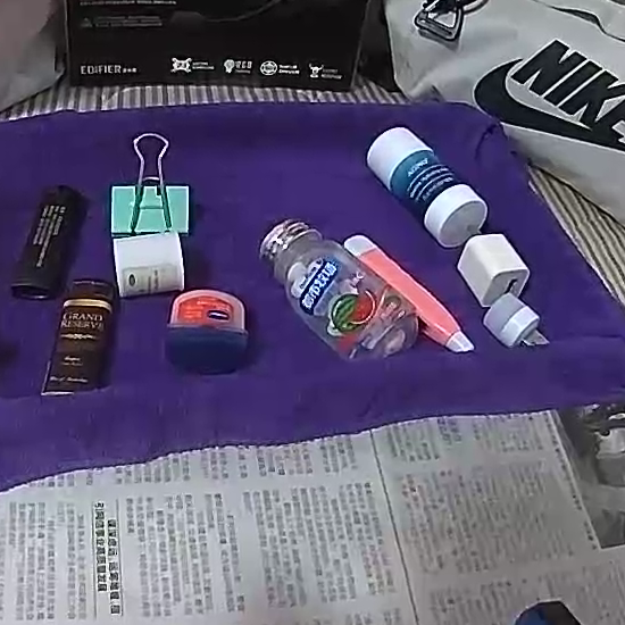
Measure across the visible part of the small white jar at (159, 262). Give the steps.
Real span ≈ 3.2 cm
Opposite edges: (115, 268), (183, 260)
Span in the image = √((183 - 115)² + (268 - 260)²) = 68 px
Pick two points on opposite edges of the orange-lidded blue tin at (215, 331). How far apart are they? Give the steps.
Real span ≈ 3.6 cm
Opposite edges: (166, 331), (248, 331)
Span in the image = 248 - 166 = 82 px
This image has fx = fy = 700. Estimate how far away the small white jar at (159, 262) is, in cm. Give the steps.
Depth = focal length × real span / span in the image = 700 × 3.2 / 68 = 32.9 cm
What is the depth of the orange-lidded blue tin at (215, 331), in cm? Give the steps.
Depth = focal length × real span / span in the image = 700 × 3.6 / 82 = 30.7 cm
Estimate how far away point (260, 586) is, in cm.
26.4
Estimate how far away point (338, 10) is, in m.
0.425
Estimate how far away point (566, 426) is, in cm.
31.7
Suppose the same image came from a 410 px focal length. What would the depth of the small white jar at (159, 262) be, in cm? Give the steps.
Depth = focal length × real span / span in the image = 410 × 3.2 / 68 = 19.3 cm
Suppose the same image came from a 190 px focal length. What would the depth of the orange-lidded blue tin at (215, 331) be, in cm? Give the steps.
Depth = focal length × real span / span in the image = 190 × 3.6 / 82 = 8.3 cm
